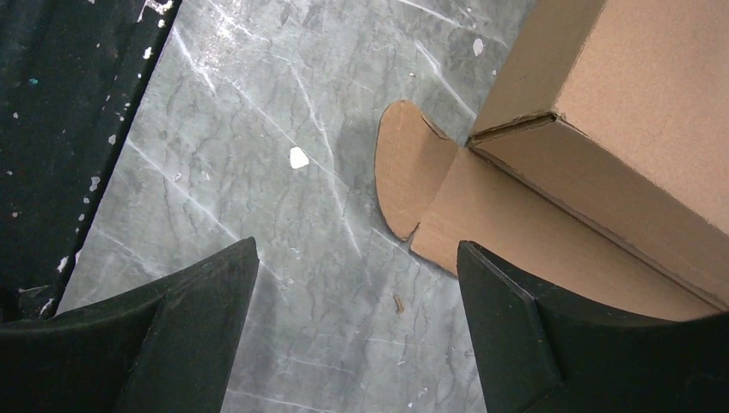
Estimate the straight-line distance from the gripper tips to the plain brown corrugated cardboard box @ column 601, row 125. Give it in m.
0.099 metres

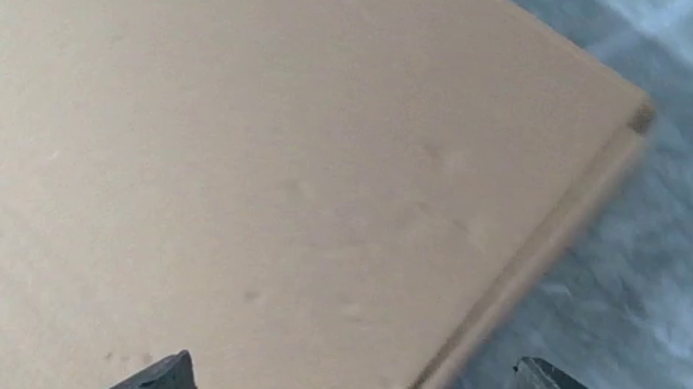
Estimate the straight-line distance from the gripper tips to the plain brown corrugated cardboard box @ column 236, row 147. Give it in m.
0.114 metres

